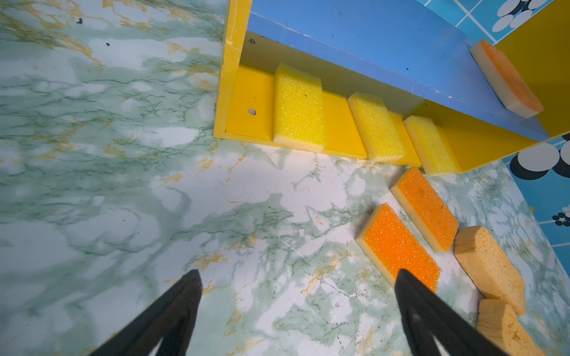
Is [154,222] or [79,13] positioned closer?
[154,222]

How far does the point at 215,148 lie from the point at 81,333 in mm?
169

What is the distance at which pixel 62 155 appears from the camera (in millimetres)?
171

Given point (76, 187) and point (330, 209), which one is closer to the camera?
point (76, 187)

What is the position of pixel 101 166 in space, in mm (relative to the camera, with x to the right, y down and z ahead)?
(-174, 0, 180)

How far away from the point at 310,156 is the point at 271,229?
114mm

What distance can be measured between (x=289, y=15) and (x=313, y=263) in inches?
8.76

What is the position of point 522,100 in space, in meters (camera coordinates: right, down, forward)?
(0.317, -0.086, 0.276)

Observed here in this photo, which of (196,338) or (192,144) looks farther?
(192,144)

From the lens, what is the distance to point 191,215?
7.66 inches

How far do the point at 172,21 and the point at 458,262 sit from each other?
56.2cm

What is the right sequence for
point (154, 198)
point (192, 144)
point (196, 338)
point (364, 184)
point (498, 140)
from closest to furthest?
1. point (196, 338)
2. point (154, 198)
3. point (192, 144)
4. point (364, 184)
5. point (498, 140)

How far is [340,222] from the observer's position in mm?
265

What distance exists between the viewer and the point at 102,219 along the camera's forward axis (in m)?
0.166

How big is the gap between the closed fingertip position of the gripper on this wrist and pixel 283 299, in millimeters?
129

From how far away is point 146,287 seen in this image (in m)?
0.162

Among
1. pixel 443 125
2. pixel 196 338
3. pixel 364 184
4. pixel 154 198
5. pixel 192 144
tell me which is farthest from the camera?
pixel 443 125

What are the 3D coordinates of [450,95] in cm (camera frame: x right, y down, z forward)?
(16.4, -7.1, 21.0)

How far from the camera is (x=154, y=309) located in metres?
0.069

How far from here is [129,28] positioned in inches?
9.58

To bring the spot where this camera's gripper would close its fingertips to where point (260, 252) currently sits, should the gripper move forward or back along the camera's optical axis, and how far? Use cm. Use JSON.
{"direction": "forward", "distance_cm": 11.3}

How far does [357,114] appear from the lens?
33.6cm

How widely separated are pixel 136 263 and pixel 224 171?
0.106 metres

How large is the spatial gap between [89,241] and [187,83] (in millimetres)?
180

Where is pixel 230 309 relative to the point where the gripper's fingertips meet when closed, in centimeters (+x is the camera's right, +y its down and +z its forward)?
(-5.7, 7.0, 8.4)

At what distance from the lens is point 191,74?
0.256m

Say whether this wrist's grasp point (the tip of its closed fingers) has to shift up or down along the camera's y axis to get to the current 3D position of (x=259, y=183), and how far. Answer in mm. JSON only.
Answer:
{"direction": "up", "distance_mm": 32}
